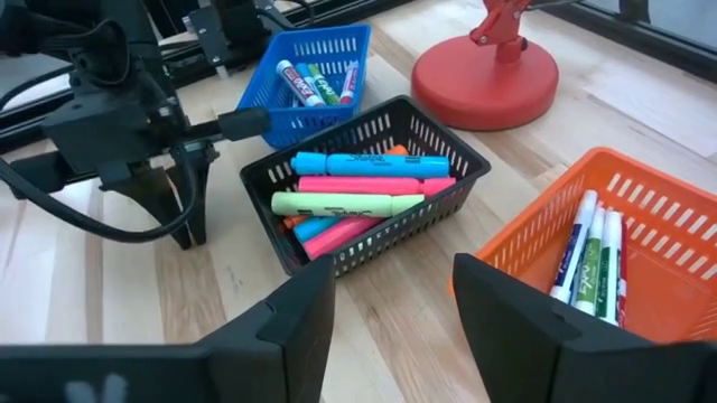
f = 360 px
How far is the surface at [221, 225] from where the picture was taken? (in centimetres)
Roughly 32 centimetres from the viewpoint.
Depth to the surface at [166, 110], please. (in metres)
I'd say 0.25 metres.
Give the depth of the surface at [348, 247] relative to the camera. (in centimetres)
It's about 24 centimetres away.
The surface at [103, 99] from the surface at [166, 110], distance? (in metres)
Somewhere around 0.04 metres.
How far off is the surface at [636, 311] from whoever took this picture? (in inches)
Roughly 9 inches from the viewpoint.
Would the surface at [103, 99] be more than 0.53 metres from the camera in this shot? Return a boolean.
false
